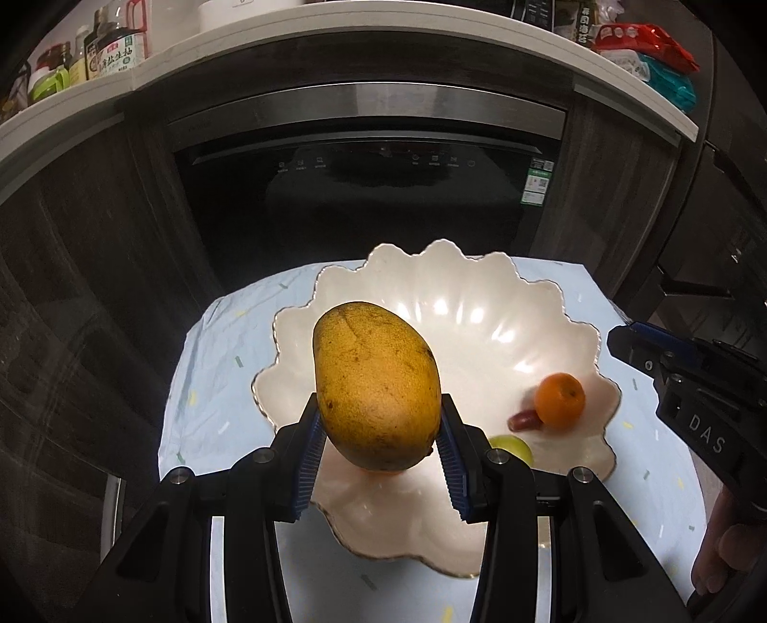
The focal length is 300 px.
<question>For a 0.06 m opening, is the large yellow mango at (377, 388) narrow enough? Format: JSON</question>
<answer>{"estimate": true}</answer>
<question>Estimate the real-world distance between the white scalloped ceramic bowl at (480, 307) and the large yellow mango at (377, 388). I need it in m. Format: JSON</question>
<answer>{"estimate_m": 0.224}</answer>
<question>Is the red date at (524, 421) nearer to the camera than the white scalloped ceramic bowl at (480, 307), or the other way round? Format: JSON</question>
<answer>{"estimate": "red date"}</answer>
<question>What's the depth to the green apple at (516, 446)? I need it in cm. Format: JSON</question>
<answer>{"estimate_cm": 17.5}</answer>
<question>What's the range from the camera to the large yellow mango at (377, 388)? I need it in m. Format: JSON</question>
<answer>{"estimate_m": 0.095}</answer>
